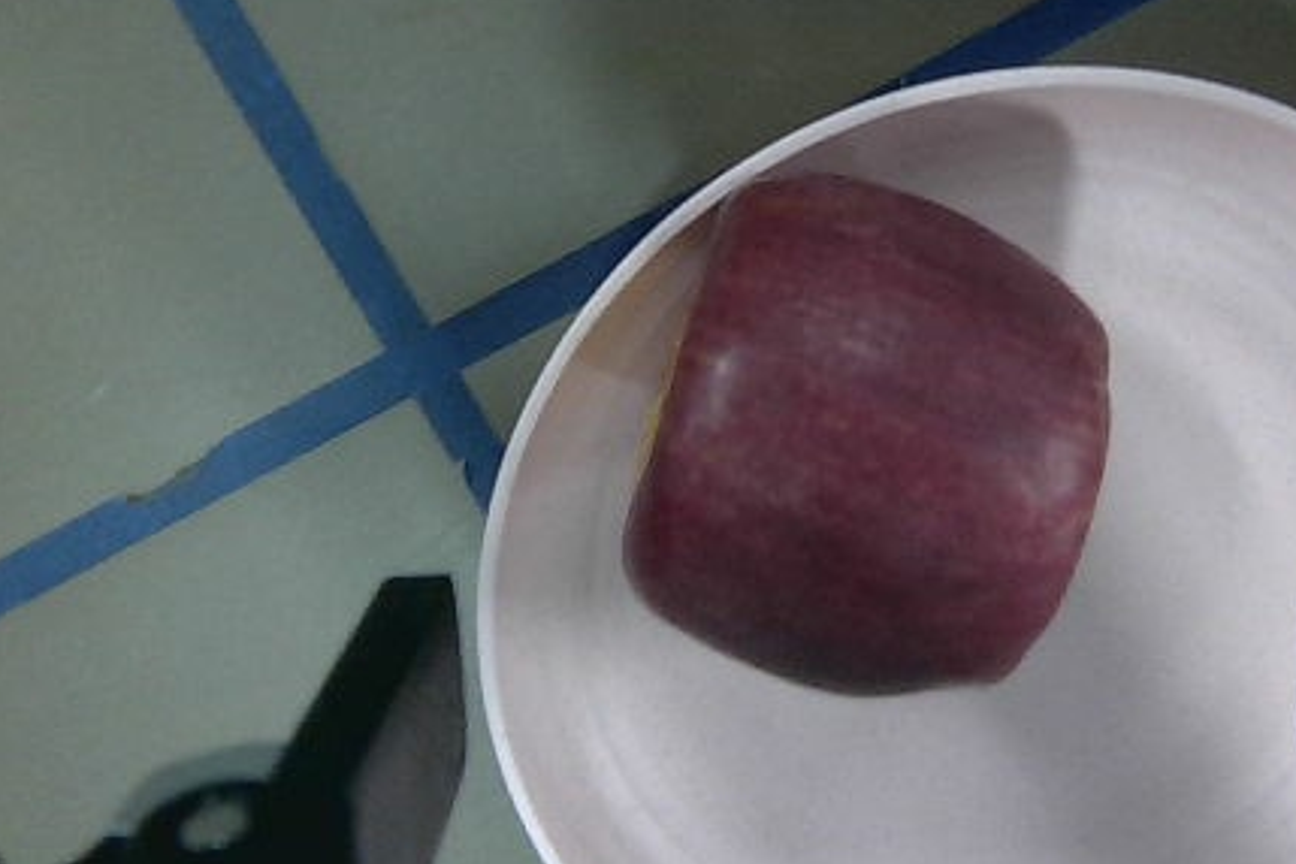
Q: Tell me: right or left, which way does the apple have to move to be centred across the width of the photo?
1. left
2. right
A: 1
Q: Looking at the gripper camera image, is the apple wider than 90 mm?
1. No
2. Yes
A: 1
